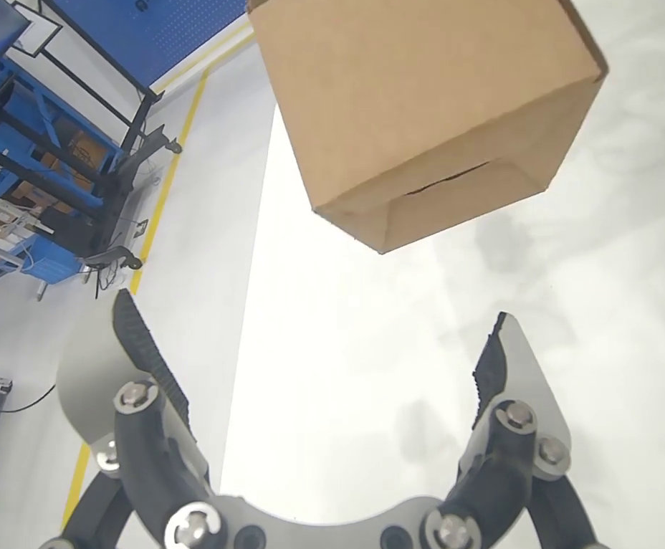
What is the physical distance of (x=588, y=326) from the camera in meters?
0.283

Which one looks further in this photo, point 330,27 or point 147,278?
point 147,278

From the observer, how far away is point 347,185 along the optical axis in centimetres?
10.3

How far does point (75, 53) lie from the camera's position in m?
2.899

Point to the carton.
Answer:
[419, 82]

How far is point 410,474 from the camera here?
0.933 ft

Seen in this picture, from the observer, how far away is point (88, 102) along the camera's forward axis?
111.70 inches

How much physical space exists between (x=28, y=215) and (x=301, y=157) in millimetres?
2753

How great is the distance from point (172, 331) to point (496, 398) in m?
1.714

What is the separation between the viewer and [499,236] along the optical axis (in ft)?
1.182

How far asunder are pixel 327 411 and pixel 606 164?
1.251 ft

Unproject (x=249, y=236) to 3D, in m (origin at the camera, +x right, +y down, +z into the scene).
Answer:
(-0.393, -0.176, 1.628)

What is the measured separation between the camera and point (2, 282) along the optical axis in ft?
11.782

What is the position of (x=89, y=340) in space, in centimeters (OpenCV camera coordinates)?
(-5.9, 1.6, 8.0)

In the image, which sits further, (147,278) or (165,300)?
(147,278)

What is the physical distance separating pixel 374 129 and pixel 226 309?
145.3 centimetres

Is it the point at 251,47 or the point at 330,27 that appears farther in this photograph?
the point at 251,47

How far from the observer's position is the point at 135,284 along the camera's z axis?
197.8 centimetres
